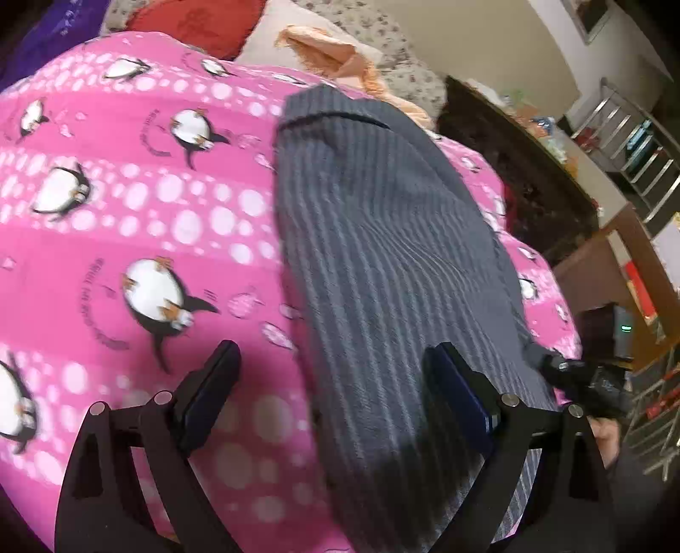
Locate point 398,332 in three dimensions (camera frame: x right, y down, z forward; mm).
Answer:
(29, 25, 117)

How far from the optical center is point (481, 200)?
0.406 meters

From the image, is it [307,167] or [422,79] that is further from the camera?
[422,79]

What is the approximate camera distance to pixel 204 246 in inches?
5.42

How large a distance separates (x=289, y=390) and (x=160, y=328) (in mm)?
71

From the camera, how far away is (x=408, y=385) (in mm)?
105

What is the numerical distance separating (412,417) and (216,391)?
8.1 centimetres

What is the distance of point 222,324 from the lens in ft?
0.400

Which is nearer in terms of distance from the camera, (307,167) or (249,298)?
(249,298)

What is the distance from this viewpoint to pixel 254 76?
23.9 cm

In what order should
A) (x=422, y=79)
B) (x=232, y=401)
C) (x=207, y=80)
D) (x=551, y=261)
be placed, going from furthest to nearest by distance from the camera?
(x=422, y=79) > (x=551, y=261) > (x=207, y=80) > (x=232, y=401)

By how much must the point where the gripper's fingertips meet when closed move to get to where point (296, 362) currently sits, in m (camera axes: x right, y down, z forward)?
(-0.021, 0.010, 0.001)

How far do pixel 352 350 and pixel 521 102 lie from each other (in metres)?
1.669

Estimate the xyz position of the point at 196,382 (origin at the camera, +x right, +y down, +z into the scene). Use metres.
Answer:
(-0.049, 0.037, 0.077)

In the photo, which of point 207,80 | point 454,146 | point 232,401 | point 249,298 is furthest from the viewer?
point 454,146

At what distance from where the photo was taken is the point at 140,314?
0.100 meters

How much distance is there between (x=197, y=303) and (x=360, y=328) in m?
0.083

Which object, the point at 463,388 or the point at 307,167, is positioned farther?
the point at 307,167

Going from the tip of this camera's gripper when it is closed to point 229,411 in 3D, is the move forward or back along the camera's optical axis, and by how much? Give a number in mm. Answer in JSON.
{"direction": "back", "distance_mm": 29}

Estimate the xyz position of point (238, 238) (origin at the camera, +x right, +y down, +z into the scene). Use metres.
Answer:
(-0.061, -0.025, 0.153)

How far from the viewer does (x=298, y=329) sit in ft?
0.471

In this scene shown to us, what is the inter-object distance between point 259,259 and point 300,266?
32 mm

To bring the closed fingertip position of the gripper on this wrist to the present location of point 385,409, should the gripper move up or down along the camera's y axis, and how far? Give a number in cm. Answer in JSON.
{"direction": "down", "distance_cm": 2.1}

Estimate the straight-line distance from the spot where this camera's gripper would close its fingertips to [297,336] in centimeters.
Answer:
2.4

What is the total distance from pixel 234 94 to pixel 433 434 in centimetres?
28.2

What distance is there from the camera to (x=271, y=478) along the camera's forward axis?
9.2cm

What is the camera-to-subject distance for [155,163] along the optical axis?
0.139 metres
